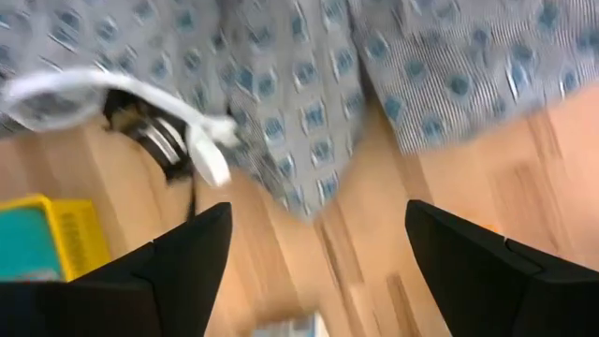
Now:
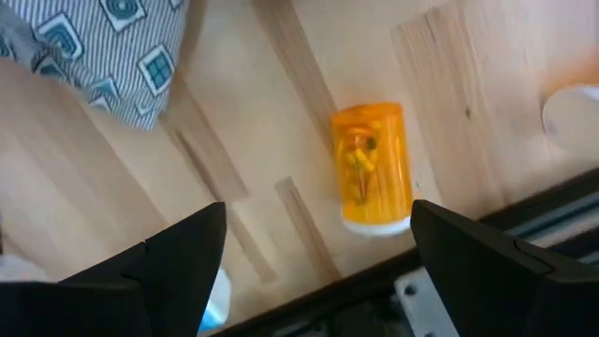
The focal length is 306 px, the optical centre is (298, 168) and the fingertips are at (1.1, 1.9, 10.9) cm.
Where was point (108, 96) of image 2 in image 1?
[293, 200]
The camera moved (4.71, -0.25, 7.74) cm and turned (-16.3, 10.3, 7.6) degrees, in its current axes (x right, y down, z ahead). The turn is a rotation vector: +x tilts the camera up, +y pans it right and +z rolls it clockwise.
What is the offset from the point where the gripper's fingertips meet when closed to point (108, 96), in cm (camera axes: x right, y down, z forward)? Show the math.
Match in image 1: (293, 200)
Lens distortion: small
With the camera's turn undone = (293, 200) rotated by (16.3, -10.3, -7.6) degrees = (235, 116)
Shift in x = 235 - 108 = 127 px
Pixels from centre = 235 - 298 = -63 px
Depth = (focal length · move right - pixels from centre · move ahead) / shift = (306 · 4.71 - (-63) · 7.74) / 127 = (1441.26 - (-487.62)) / 127 = 1928.88 / 127 = 15.2 cm
Right of the camera ≈ -9.6 cm
Down from the camera ≈ -3.6 cm
Offset = (right, down, depth) - fingertips = (-9.6, -3.6, 15.2) - (1.1, 1.9, 10.9) = (-10.7, -5.5, 4.3) cm
Between the fingers? no
